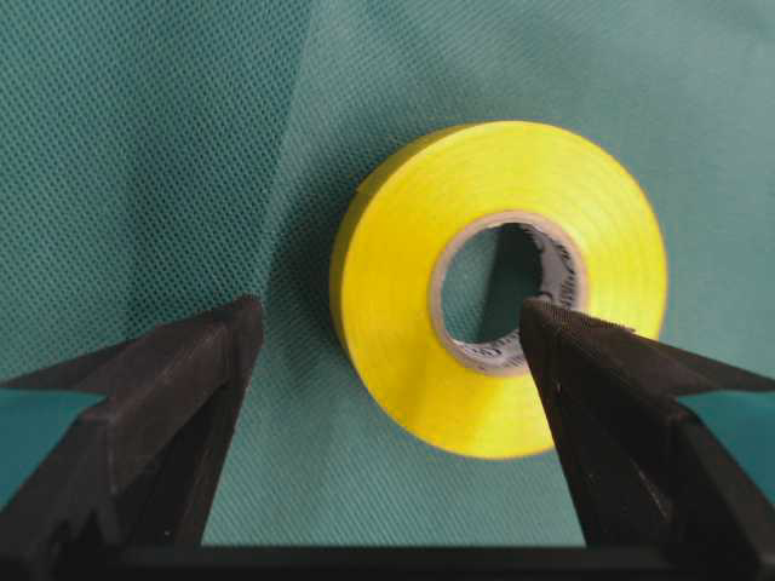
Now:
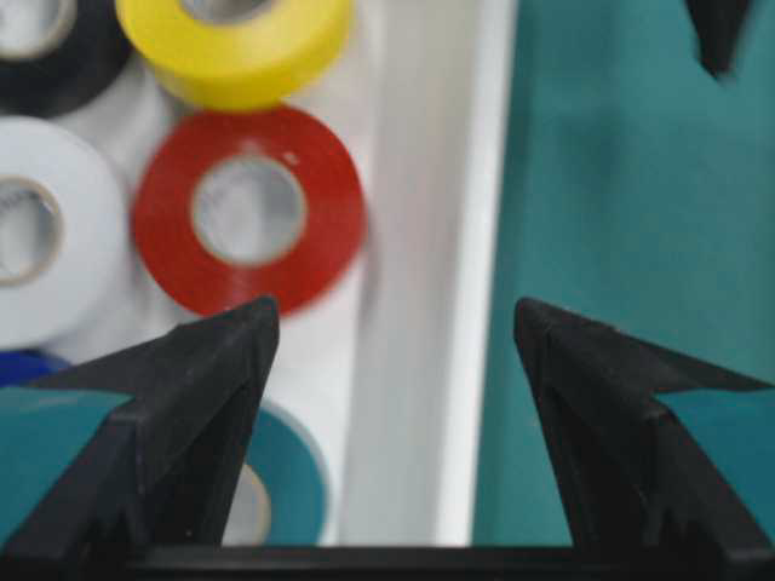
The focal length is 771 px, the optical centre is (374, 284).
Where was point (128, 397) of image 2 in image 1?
on the gripper
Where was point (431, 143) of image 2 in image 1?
out of view
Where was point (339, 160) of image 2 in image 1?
out of view
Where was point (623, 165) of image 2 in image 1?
out of view
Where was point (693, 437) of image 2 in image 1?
on the gripper
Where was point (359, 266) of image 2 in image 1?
out of view
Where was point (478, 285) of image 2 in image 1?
out of view
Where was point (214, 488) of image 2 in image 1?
on the gripper
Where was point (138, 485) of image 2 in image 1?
on the gripper
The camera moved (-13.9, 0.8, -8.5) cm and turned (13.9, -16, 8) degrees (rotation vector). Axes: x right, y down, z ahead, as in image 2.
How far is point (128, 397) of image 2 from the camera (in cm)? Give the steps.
Same point in image 1: it moves with the camera, so can't triangulate
Depth ≈ 10.1 cm
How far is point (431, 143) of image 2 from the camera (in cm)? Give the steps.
Same point in image 1: out of view, so can't triangulate
Depth ≈ 26.2 cm
